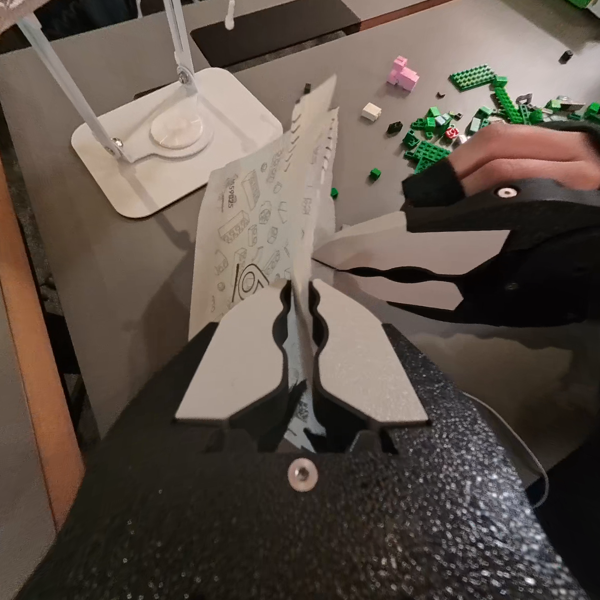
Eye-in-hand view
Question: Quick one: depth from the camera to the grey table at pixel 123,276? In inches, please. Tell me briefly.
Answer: Roughly 10.3 inches.

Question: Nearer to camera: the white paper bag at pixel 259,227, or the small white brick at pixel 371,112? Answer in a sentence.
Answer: It looks like the white paper bag is nearer.

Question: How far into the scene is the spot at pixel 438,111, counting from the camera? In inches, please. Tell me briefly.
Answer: 13.3 inches, roughly.

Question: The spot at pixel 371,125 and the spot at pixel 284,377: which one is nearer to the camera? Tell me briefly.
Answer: Looks like the spot at pixel 284,377.

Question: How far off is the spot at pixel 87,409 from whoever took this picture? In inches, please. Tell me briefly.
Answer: Somewhere near 9.0 inches.

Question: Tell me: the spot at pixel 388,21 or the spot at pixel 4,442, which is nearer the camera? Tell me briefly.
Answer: the spot at pixel 4,442

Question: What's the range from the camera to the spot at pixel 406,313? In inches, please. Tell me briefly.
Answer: Close to 10.2 inches.

